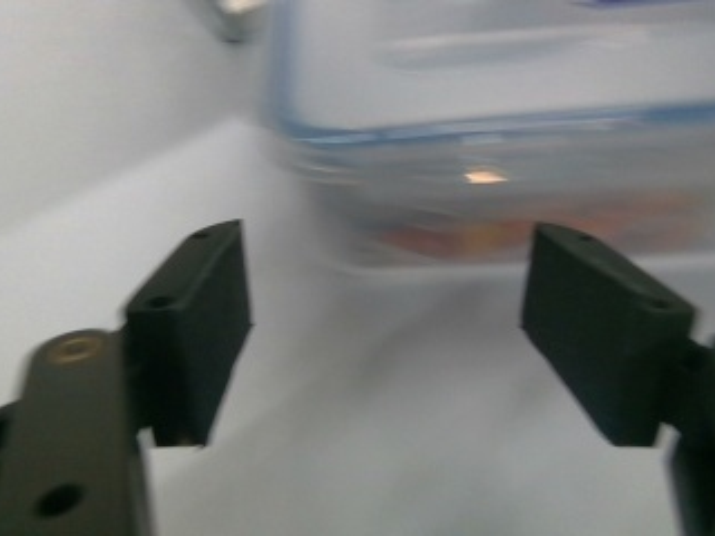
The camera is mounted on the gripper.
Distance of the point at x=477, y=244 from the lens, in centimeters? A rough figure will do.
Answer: 14 cm
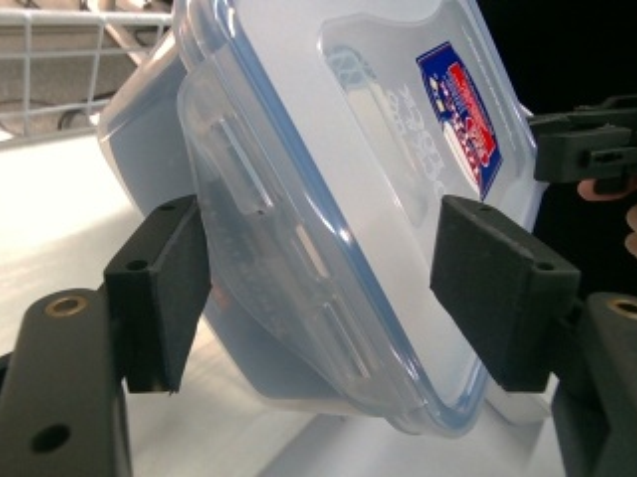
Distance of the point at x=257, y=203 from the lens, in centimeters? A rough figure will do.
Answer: 10 cm
